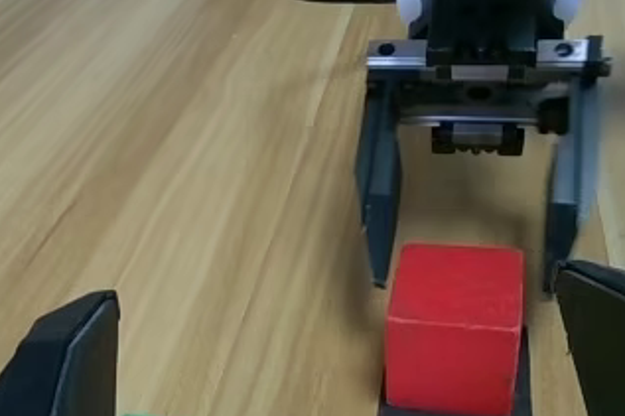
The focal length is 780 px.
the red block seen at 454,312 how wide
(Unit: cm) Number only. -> 3.9
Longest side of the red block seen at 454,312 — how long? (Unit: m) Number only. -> 0.055
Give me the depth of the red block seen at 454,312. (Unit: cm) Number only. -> 24.3
